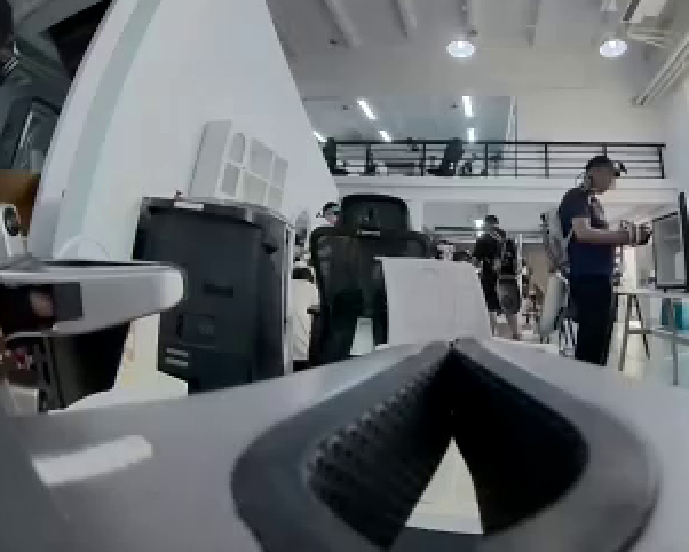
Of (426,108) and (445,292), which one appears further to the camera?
(426,108)

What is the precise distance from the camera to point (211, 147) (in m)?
2.798

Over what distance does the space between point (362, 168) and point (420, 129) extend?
1490 mm

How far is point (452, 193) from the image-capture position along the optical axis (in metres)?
6.255

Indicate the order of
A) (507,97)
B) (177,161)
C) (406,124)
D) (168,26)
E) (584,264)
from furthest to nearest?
1. (406,124)
2. (507,97)
3. (177,161)
4. (584,264)
5. (168,26)

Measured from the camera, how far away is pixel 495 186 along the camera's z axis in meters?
5.908

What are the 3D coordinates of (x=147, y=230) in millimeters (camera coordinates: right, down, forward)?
(-852, -154, 1487)

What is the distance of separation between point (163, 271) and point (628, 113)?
7930 mm

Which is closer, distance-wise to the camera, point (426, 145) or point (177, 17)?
point (177, 17)

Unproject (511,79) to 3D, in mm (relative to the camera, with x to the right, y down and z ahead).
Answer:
(3244, -3878, 5543)

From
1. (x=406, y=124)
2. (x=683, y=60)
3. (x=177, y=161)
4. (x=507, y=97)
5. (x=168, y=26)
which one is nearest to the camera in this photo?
(x=168, y=26)

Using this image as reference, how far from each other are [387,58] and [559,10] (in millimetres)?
3770

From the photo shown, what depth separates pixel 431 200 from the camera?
652.1 cm

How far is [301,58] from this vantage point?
23.246 ft

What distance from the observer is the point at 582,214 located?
172.3cm

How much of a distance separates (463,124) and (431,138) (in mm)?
747

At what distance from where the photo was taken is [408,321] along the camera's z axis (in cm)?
129.6

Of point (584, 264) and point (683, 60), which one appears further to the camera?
point (683, 60)

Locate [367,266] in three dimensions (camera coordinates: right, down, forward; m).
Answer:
(0.097, -0.038, 1.533)

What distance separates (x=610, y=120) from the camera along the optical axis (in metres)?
4.978

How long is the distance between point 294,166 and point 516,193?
13.622 ft

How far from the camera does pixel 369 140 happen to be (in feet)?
23.135

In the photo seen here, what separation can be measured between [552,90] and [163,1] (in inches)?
273.59
